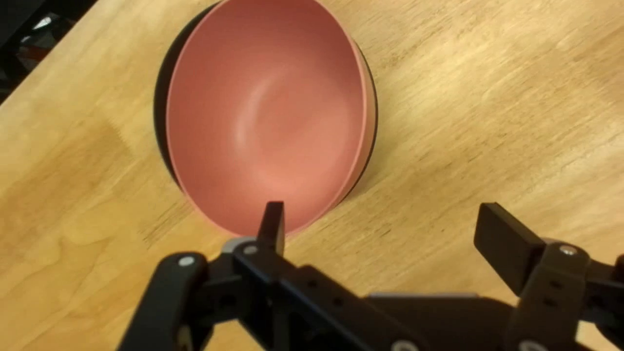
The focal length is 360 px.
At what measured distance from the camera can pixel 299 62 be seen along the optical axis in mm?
292

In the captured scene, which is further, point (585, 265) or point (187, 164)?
point (187, 164)

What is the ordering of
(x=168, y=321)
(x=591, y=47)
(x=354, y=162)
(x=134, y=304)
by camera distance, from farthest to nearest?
(x=134, y=304), (x=591, y=47), (x=354, y=162), (x=168, y=321)

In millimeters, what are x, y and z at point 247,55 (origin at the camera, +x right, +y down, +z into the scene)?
(-53, -98, 289)

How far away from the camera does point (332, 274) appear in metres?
0.334

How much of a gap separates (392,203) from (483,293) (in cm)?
10.9

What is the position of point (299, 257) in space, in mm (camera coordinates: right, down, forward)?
(-14, 76, 339)

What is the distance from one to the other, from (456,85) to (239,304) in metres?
0.250

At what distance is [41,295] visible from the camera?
16.27 inches

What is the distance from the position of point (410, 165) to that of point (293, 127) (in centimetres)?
10.5

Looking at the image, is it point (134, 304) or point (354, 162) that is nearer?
point (354, 162)

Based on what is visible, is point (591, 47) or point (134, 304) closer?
point (591, 47)

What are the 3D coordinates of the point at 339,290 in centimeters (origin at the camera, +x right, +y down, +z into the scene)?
(0.6, 2.8, 8.9)

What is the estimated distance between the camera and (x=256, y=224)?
0.274 meters

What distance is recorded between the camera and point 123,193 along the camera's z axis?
0.371m

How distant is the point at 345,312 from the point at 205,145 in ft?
0.818

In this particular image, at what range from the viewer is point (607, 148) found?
27.2cm

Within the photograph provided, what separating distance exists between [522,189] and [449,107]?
0.089 metres

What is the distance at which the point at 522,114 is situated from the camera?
282mm

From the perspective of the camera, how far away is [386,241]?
1.046ft

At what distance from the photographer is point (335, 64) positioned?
0.911 ft

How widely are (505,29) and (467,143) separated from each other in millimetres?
91

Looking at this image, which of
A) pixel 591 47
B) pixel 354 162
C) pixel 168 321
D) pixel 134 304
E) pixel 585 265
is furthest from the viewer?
pixel 134 304
